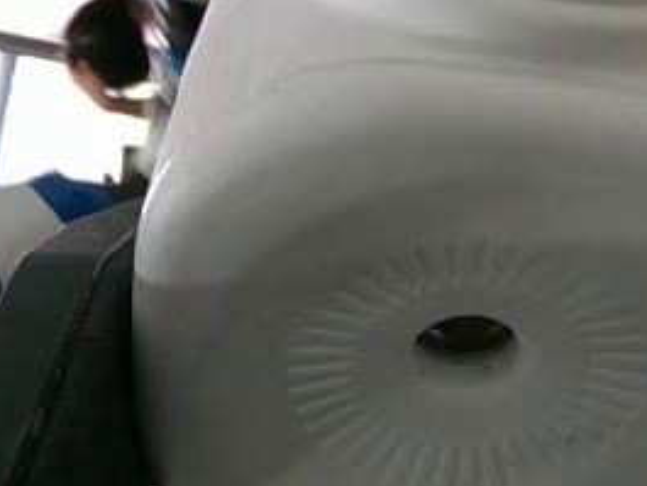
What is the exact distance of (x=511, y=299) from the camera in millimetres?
76

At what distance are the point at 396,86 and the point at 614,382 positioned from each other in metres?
0.034

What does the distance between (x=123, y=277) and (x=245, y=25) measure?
0.078 feet

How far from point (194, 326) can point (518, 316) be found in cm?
2.6

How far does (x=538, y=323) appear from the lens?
78 millimetres

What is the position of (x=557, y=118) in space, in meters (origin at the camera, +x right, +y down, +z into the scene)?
(0.016, -0.008, 0.065)

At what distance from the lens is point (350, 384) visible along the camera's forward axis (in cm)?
8.3

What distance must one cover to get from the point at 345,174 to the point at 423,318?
17 mm

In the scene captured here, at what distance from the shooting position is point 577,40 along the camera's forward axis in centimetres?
6.5

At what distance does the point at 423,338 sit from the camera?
85 mm

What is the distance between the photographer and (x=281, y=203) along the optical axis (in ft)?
0.224

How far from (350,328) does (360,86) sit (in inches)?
0.86

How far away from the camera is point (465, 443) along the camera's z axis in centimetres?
8.8

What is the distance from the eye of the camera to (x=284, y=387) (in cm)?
8.2

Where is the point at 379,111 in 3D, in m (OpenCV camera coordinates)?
(0.004, -0.009, 0.065)

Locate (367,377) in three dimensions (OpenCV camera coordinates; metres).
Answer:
(0.004, 0.011, 0.082)

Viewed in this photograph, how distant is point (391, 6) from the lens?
6.8 cm

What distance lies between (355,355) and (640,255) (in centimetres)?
2.4
